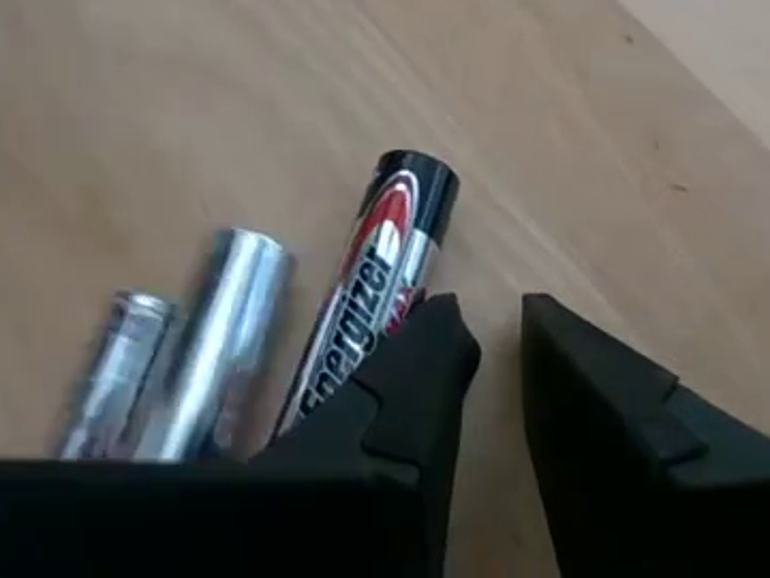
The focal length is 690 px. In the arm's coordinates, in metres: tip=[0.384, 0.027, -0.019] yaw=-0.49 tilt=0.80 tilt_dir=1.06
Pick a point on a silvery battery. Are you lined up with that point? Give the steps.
Silvery battery: at (99, 437)
Where the gripper would land if it went straight down: (490, 314)
Offset right in the picture ≈ -0.052 m
Offset up in the picture ≈ -0.021 m
Picture right, in the arm's axes = (cos(yaw), sin(yaw)) = (cos(-0.49), sin(-0.49)) = (0.882, -0.471)
Picture up, in the arm's axes = (-sin(yaw), cos(yaw)) = (0.471, 0.882)
Move = offset right × picture right + offset up × picture up = -0.052 × (0.882, -0.471) + (-0.021) × (0.471, 0.882) = (-0.056, 0.006) m
Goal = tip + move = (0.384, 0.027) + (-0.056, 0.006) = (0.328, 0.033) m
Length of the move = √((-0.056)² + 0.006²) = 0.056 m
Lined up (within 0.02 m)? 0.056 ≥ 0.02, so no
